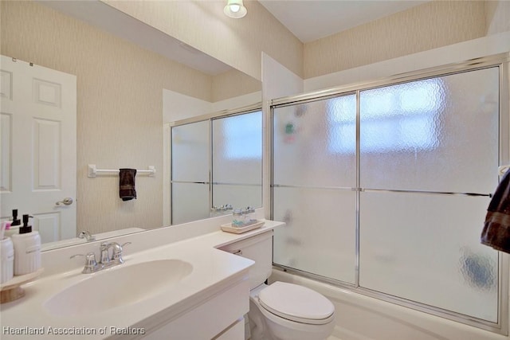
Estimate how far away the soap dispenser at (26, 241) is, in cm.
70.2
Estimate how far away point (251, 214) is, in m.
1.64
